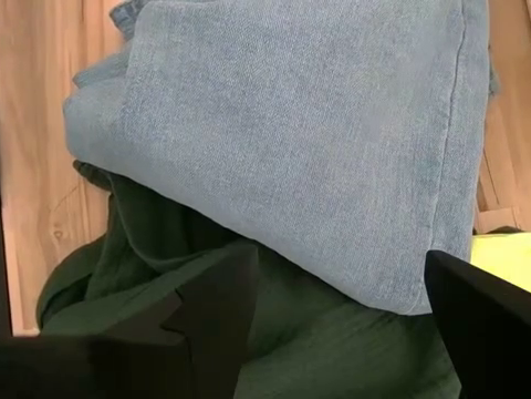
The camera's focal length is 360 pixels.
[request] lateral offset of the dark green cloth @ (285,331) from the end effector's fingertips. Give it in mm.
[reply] 23 mm left
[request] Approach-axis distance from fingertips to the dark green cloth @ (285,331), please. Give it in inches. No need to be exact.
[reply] About 2 in
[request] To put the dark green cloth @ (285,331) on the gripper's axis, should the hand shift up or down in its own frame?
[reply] Down
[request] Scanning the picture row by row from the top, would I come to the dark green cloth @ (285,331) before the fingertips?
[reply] No
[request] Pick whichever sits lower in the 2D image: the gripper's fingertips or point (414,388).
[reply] Point (414,388)
